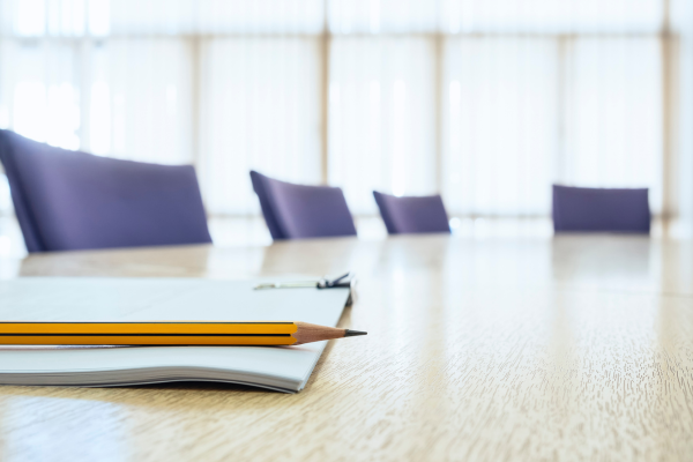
From the lens, the purple chair at (302, 209) is about 250.1 cm away.
The camera is separated from the spot at pixel (41, 214) by 154.3 cm.
The picture puts the spot at pixel (54, 343) at a depth of 69.9 cm.
Measured in 3D, the distance from the spot at pixel (254, 371) to the purple chair at (302, 209) is 185.5 cm.
The real-world distance between the spot at pixel (151, 330) and the spot at pixel (54, 343) is approximately 10.2 cm.
